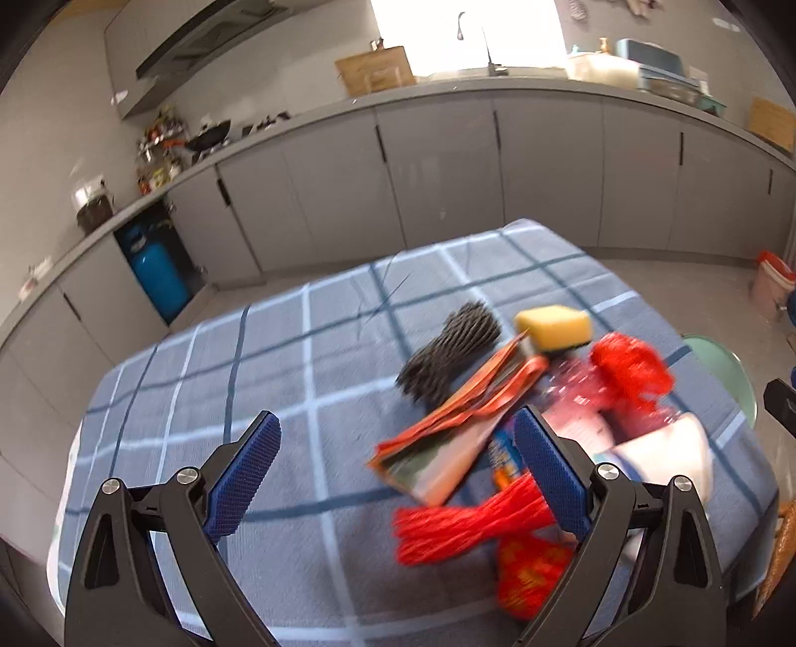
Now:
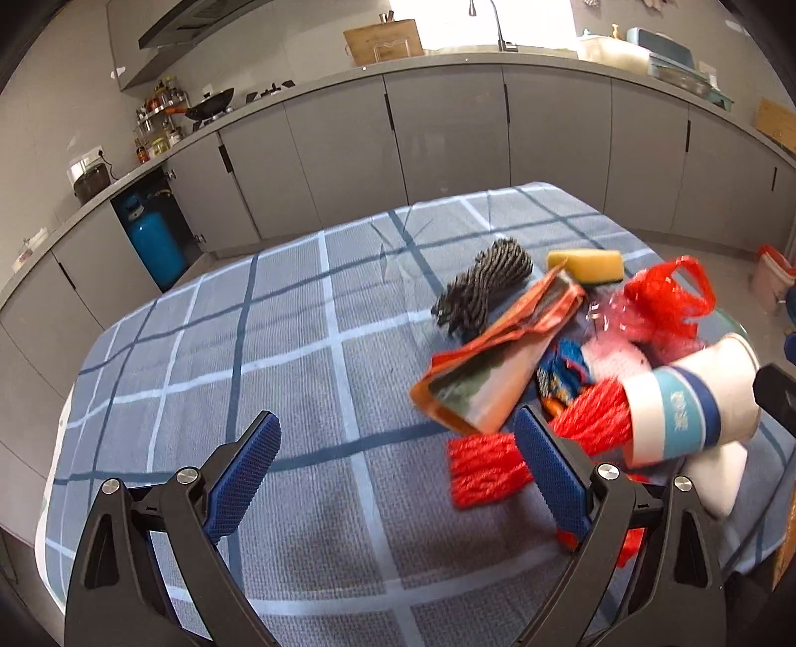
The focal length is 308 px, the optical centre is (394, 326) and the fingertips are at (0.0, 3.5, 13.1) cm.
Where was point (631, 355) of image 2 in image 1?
[589, 424]
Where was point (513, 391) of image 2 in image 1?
[459, 467]
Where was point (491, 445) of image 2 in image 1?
[429, 519]
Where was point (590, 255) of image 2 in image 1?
[555, 320]
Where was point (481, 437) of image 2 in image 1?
[425, 510]
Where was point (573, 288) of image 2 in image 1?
[531, 361]
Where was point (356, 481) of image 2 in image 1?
[325, 535]
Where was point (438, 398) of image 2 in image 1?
[389, 472]
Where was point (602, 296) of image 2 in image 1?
[568, 361]
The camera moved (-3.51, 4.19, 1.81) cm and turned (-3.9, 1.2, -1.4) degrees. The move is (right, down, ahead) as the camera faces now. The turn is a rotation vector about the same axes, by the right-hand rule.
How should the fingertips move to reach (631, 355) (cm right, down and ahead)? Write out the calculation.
Match in image 1: (589, 424)
Lens distortion: too large to triangulate
Depth by eye ≈ 17.6 cm
Right of the camera ≈ 17.4 cm
Down from the camera ≈ 2.1 cm
Offset = (right, down, depth) − fingertips = (17.4, 2.1, 17.6) − (0.0, 3.5, 13.1) = (17.4, -1.4, 4.5) cm
Is that point where the fingertips would close? no
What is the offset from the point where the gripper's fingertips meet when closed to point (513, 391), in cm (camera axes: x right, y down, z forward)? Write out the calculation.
Match in image 1: (459, 467)
Lens distortion: small
With the camera's turn undone = (459, 467) rotated by (3.9, -1.2, 1.4) degrees = (447, 443)
Parallax in x = 447 − 513 = -66 px
Pixels from centre = 447 − 394 = 53 px
Depth = (focal length × move right − pixels from centre × move ahead) / parallax = (308 × (-3.51) − 53 × 1.81) / (-66) = (-1081.08 − 95.93) / (-66) = -1177.01 / (-66) = 17.8 cm
Right of the camera ≈ 7.4 cm
Down from the camera ≈ 4.0 cm
Offset = (right, down, depth) − fingertips = (7.4, 4.0, 17.8) − (0.0, 3.5, 13.1) = (7.4, 0.5, 4.7) cm
Is that point where the fingertips would close? no
